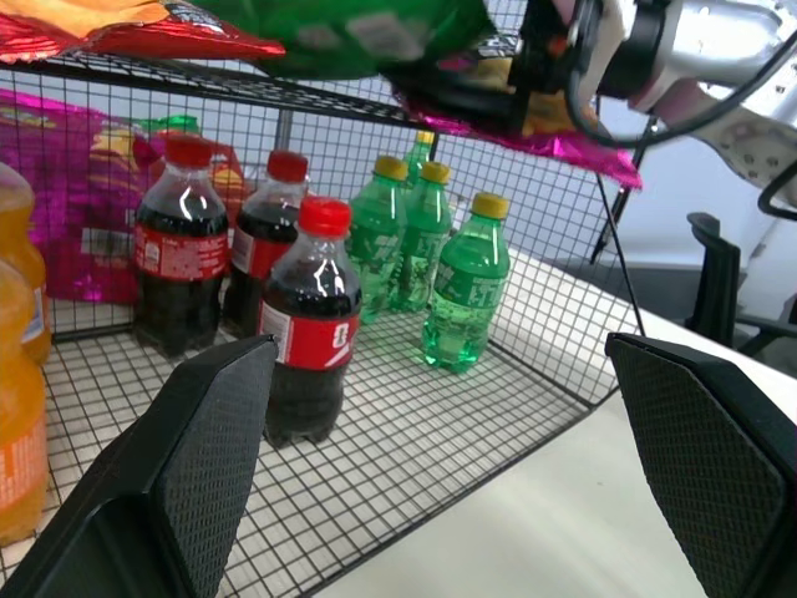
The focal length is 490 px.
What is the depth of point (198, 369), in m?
0.076
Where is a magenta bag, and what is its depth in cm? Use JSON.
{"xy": [84, 161], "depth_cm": 41.2}
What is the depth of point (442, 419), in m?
0.380
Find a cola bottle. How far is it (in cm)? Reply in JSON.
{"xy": [311, 289], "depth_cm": 27.3}
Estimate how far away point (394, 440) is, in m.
0.344
